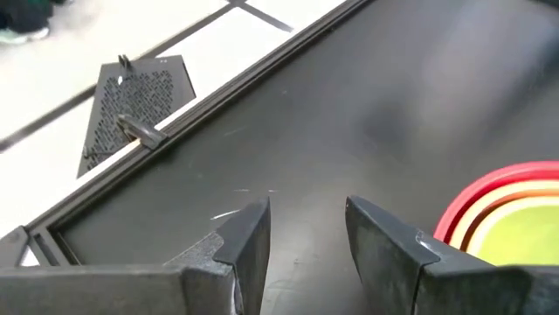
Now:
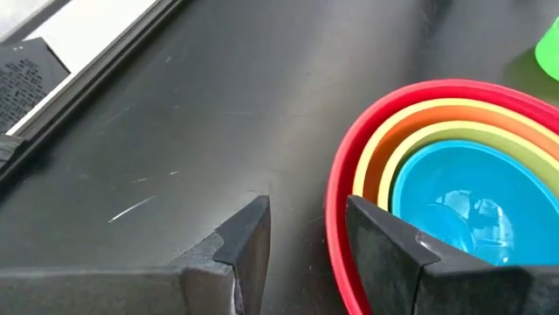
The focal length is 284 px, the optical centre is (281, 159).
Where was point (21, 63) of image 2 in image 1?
[162, 72]
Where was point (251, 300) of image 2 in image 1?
on the gripper
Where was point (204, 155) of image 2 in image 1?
[301, 182]
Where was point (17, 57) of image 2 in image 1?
[161, 67]
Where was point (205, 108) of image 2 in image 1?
[309, 140]
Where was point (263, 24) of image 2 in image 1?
[375, 74]
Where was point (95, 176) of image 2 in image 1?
[208, 177]
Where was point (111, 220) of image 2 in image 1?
[213, 218]
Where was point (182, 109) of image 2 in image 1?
[289, 137]
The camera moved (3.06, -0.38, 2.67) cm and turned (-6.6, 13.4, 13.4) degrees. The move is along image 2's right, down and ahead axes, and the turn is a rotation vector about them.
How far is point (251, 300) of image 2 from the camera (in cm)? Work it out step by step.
Same point in image 1: it moves with the camera, so can't triangulate
Estimated depth: about 7.5 cm
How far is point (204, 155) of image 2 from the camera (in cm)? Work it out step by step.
Same point in image 1: (301, 182)
Lens distortion: small
With the camera's turn undone = (301, 182) rotated by (6.6, -13.4, -13.4) degrees = (236, 152)
Parallax in x = 236 - 204 = 32 px
Pixels from centre = 236 - 281 = -45 px
Depth = (focal length * move right - pixels from centre * move ahead) / parallax = (284 * 3.06 - (-45) * 2.67) / 32 = (869.04 - (-120.15)) / 32 = 989.19 / 32 = 30.9 cm
